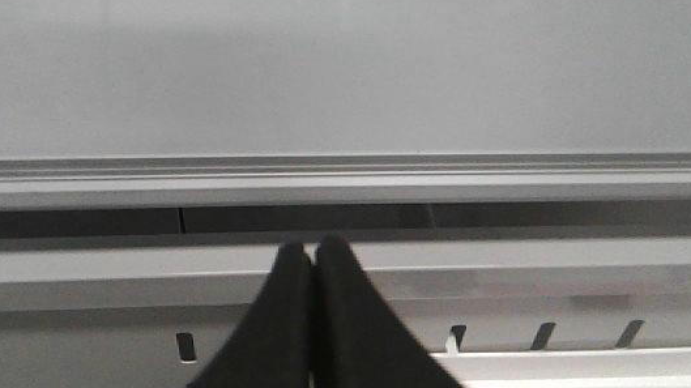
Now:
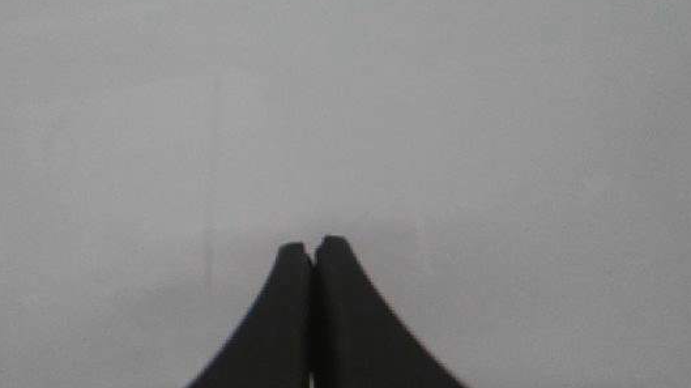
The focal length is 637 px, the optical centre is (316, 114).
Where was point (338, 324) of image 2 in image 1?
on the gripper
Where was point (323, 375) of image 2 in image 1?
on the gripper
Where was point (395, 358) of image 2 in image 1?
on the gripper
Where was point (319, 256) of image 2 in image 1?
on the gripper
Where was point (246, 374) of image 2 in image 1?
on the gripper
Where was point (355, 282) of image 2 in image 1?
on the gripper
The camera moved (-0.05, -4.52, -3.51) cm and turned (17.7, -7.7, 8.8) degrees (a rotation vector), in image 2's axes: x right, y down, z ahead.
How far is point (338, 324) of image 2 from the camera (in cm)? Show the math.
In image 1: it moves with the camera, so can't triangulate
Depth ≈ 8.4 cm
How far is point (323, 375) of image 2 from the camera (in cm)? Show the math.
In image 1: it moves with the camera, so can't triangulate
Depth ≈ 9.3 cm
